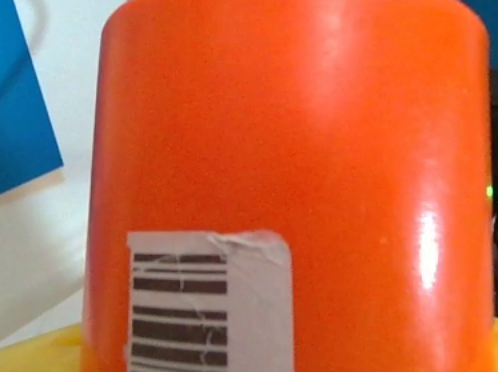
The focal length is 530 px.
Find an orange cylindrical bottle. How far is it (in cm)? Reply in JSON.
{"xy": [294, 88], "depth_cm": 5.3}
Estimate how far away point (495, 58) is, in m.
0.642
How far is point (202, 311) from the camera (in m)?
0.052
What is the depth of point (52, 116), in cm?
52.8
